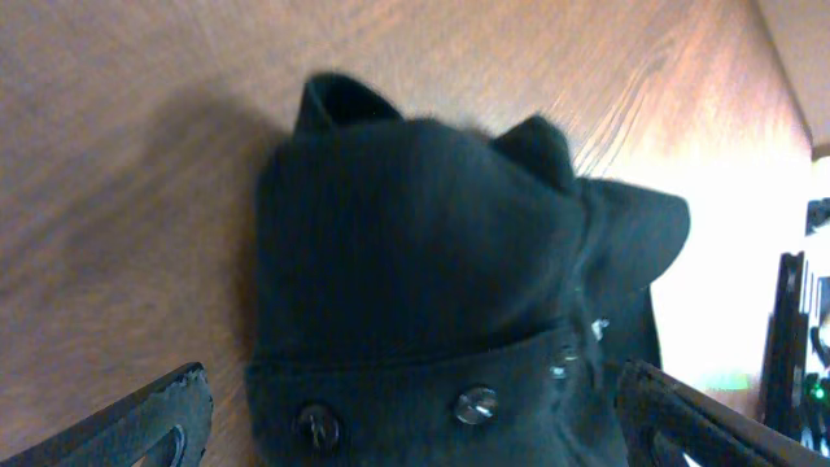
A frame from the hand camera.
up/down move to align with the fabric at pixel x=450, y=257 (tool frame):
up: 0.9 cm
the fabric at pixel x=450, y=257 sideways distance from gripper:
right: 1.1 cm
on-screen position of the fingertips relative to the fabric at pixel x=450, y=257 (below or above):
below
